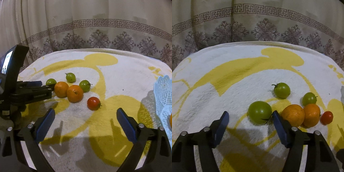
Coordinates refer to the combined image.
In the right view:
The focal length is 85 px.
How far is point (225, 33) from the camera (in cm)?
32.3
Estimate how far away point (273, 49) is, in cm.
28.6
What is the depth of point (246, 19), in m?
0.265
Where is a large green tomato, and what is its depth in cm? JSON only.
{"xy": [260, 112], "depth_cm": 10.8}
